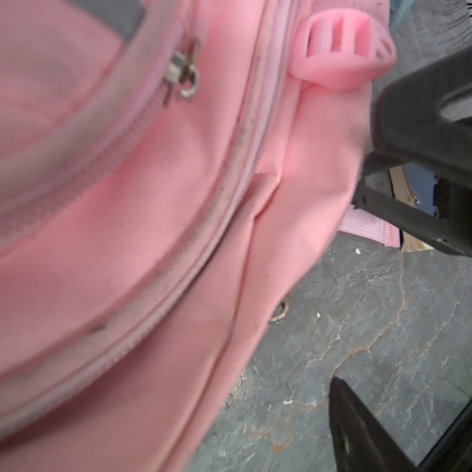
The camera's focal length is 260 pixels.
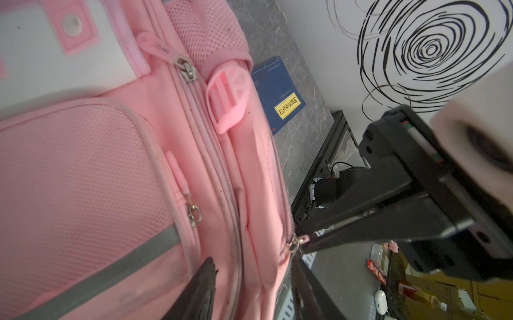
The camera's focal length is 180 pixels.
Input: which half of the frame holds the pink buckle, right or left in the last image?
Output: Left
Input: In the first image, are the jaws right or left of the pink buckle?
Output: Left
